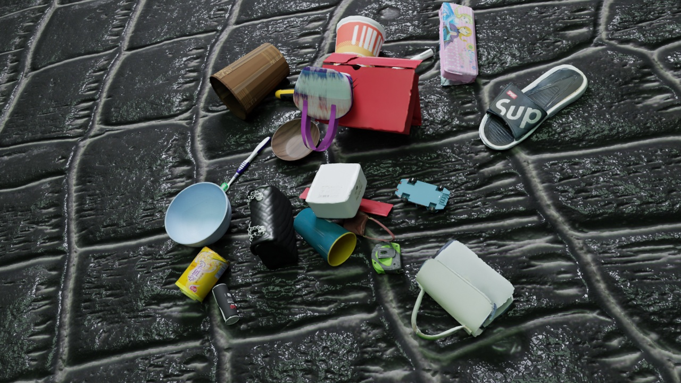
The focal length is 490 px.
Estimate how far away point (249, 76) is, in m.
1.169
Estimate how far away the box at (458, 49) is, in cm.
116.9
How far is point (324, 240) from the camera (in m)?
0.954
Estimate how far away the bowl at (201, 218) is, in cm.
108.6
